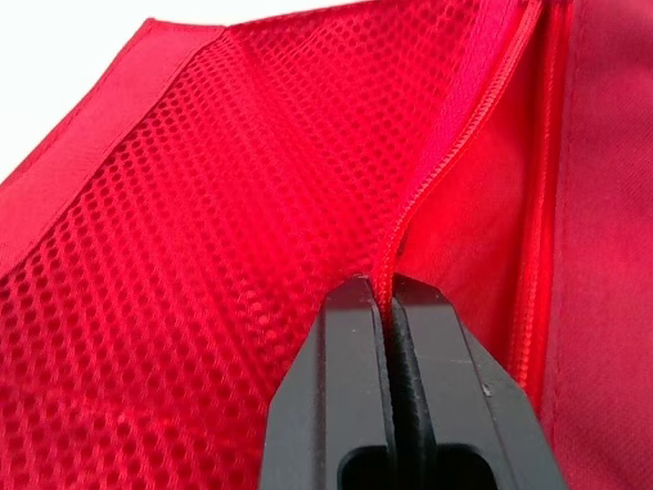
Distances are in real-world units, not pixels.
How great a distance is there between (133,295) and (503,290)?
3.23 inches

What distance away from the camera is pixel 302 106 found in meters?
0.148

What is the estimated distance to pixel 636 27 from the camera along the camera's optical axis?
0.373 feet

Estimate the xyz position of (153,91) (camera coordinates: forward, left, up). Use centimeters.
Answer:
(17.0, 5.8, 5.2)

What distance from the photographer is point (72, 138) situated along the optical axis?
168 millimetres

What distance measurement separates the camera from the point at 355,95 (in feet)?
0.468

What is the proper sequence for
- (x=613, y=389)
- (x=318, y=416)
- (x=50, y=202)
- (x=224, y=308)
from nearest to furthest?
(x=318, y=416) < (x=613, y=389) < (x=224, y=308) < (x=50, y=202)

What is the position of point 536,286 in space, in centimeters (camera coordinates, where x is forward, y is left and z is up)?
(9.6, -4.0, -0.8)

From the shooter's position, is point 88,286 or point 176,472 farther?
point 88,286

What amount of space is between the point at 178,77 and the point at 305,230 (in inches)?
3.45

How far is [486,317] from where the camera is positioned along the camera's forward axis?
0.100 meters

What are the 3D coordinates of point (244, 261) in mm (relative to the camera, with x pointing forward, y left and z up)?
(117, 19, -4)

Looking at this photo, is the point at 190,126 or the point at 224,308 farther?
the point at 190,126

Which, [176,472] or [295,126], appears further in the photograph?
[295,126]

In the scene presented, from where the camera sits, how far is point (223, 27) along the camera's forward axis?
18.1cm

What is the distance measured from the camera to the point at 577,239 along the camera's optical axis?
3.94 inches

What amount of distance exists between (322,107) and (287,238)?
1.83 inches

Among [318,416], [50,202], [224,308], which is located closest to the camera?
[318,416]

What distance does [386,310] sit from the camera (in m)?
0.080

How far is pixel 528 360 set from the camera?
0.089m

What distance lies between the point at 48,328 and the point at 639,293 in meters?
0.125

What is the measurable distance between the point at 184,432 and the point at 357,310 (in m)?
0.047

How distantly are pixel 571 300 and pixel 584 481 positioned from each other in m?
0.031
